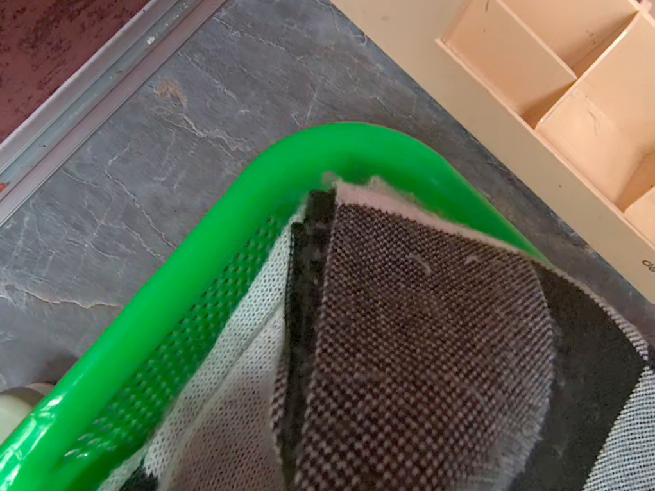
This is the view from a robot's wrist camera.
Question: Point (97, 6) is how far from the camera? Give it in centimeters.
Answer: Roughly 31.8cm from the viewpoint.

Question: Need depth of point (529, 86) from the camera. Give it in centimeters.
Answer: It's 28.9cm away.

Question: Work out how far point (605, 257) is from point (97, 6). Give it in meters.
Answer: About 0.396m, straight-line.

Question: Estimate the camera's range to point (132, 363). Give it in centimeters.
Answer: The depth is 17.8cm.

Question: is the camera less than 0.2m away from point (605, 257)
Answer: no

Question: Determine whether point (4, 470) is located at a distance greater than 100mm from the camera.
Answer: yes

